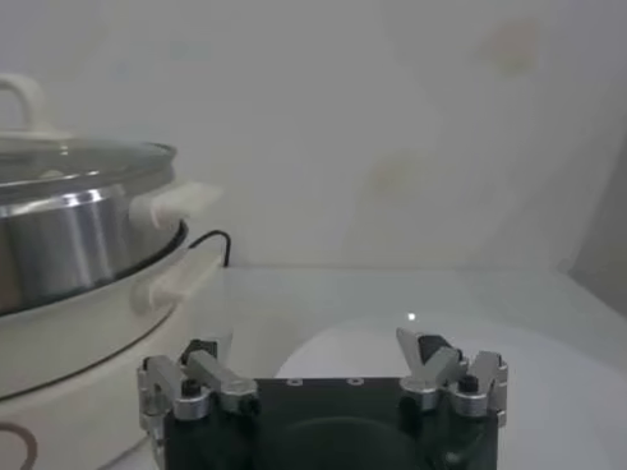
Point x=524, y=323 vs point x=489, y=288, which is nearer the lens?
Point x=524, y=323

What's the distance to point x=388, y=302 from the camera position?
567 millimetres

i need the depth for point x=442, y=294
590 millimetres

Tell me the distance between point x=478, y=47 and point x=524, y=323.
364 millimetres

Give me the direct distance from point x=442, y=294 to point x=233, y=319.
288 millimetres

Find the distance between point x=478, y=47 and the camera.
574 millimetres

